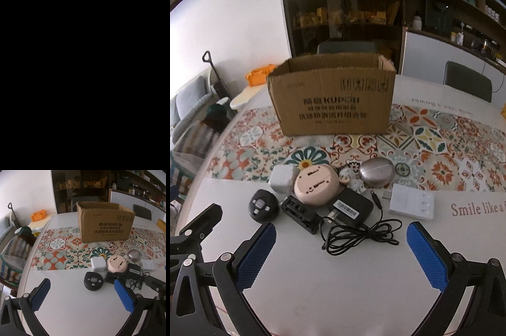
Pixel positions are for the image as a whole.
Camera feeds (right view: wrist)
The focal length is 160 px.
Between the spot at column 347, row 94 and the spot at column 360, row 203, the one lying at greater depth is the spot at column 347, row 94.
Between the spot at column 417, row 199 and the open cardboard box at column 333, row 103, the one lying at greater depth is the open cardboard box at column 333, row 103.
Between the spot at column 237, row 63 and the spot at column 350, row 241, the one lying at greater depth is the spot at column 237, row 63.
